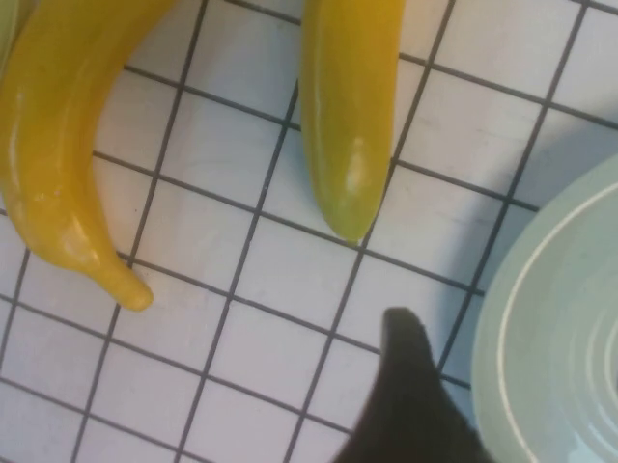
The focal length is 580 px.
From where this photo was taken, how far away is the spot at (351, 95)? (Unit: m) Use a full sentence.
The estimated depth of the spot at (351, 95) from the camera is 0.202 m.

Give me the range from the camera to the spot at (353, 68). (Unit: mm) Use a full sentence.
In this image, the depth of the spot at (353, 68) is roughly 199 mm.

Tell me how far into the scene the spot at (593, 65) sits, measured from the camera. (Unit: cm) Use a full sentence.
In camera coordinates, the spot at (593, 65) has a depth of 23.5 cm.

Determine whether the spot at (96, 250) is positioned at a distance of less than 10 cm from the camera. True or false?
false

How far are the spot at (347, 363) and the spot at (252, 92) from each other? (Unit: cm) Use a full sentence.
The distance separating the spot at (347, 363) and the spot at (252, 92) is roughly 12.7 cm.

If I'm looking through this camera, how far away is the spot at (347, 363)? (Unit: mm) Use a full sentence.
The spot at (347, 363) lies at roughly 263 mm from the camera.

